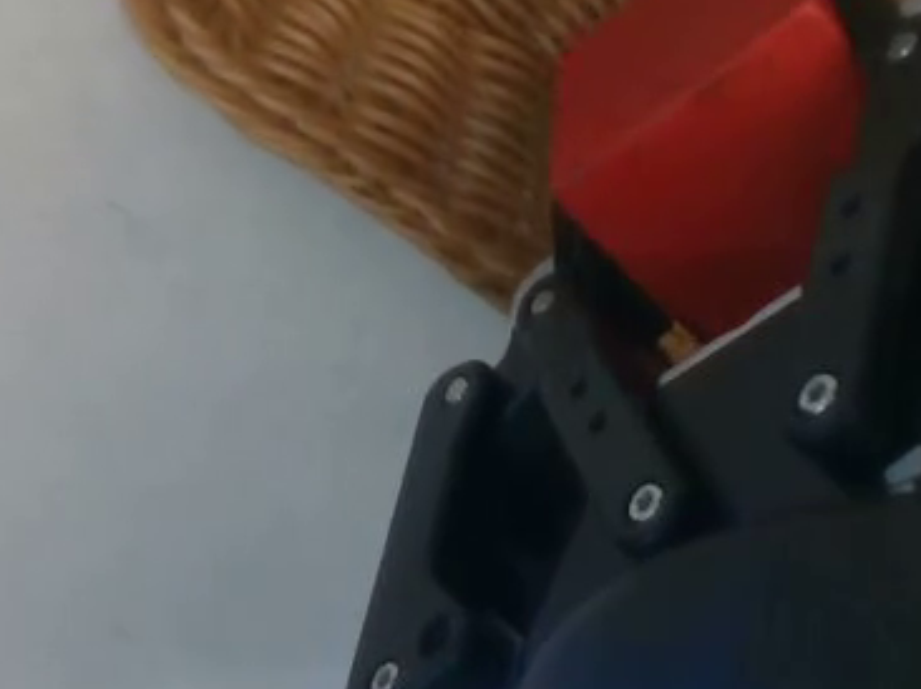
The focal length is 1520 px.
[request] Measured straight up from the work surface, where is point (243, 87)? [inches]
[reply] 2.5
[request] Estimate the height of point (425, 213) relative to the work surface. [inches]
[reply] 2.5
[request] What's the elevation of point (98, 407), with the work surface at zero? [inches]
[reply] 0.0
